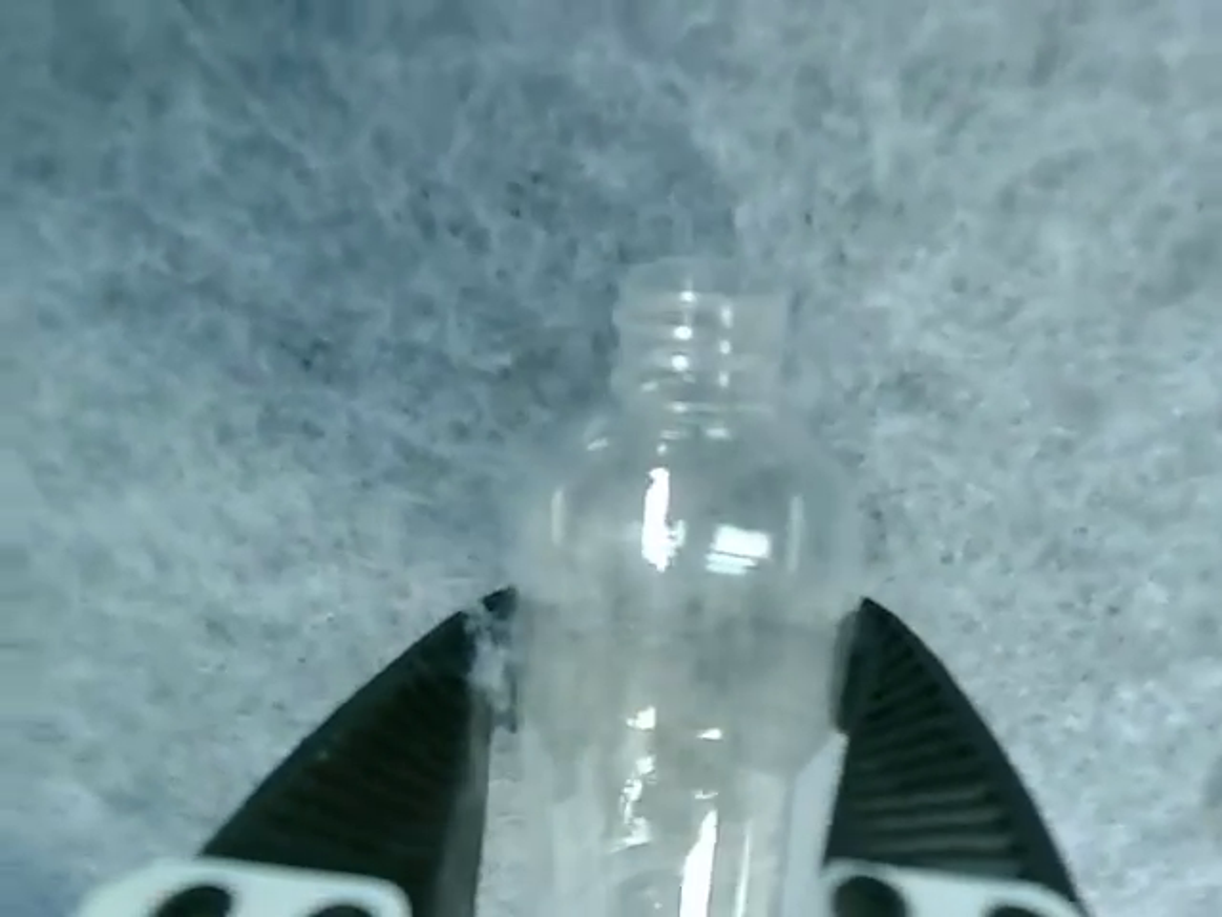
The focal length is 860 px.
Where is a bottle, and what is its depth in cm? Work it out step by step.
Position in the image: (684, 564)
Edge pixels: (518, 587), (854, 587)
Apparent size = 854 − 518 = 336 px
Real size ≈ 4.8 cm
Distance = focal length × real size ÷ apparent size = 860 × 4.8 ÷ 336 = 12.3 cm
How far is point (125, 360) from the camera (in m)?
0.119
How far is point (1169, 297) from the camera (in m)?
0.104
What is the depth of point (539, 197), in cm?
10.4
